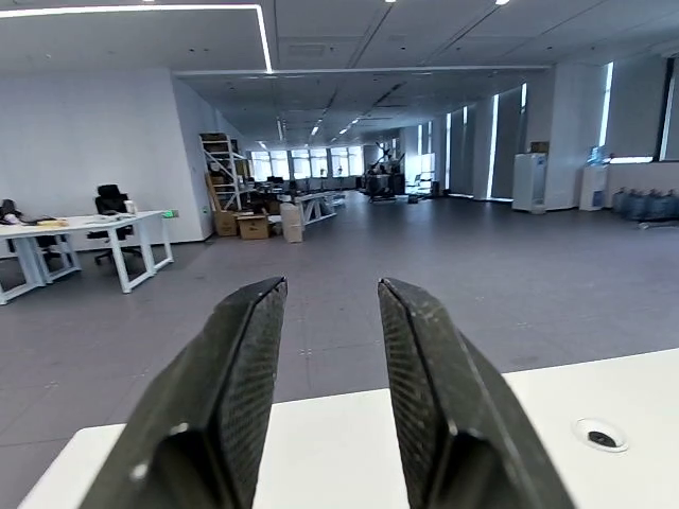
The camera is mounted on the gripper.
The camera sees point column 259, row 423 at a depth of 2.8 inches.
Point column 636, row 445 is farther from the camera than point column 267, row 294 by 11.9 inches.
Point column 636, row 445 lies at a distance from point column 657, row 381 of about 6.7 inches.
The straight-line distance between point column 267, row 294 and point column 229, row 368 is 1.0 inches.
In camera coordinates, point column 229, row 368 has a depth of 2.4 inches.
